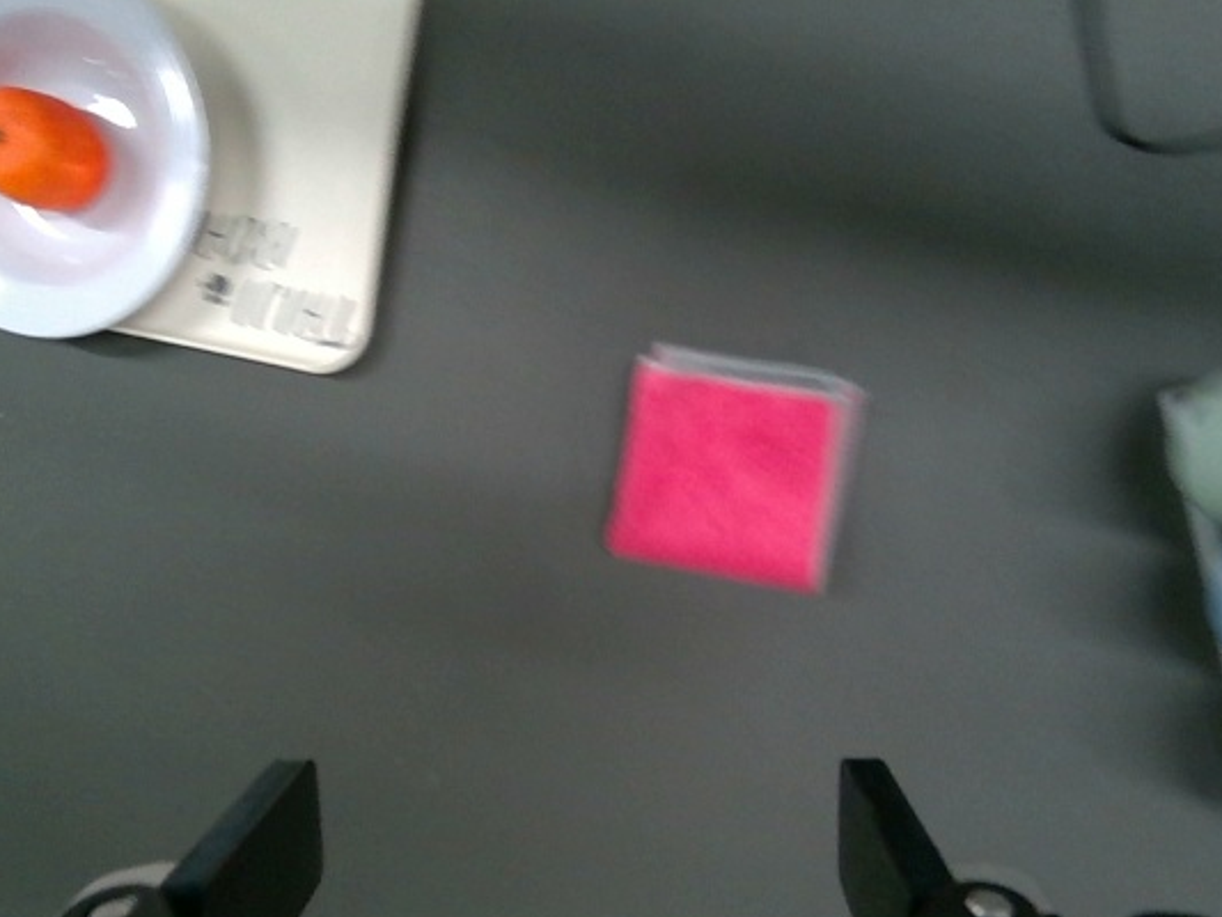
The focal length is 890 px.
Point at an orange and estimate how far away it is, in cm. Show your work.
Location: (33, 150)
Edges: (11, 200), (56, 99)
Apparent size = √((56 - 11)² + (200 - 99)²) = 111 px
Physical size ≈ 6.4 cm
Depth = focal length · physical size / apparent size = 890 · 6.4 / 111 = 51.3 cm
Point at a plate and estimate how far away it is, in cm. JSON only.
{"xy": [141, 225], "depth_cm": 55.2}
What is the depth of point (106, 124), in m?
0.548
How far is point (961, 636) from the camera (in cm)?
49.9
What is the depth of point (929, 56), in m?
0.468
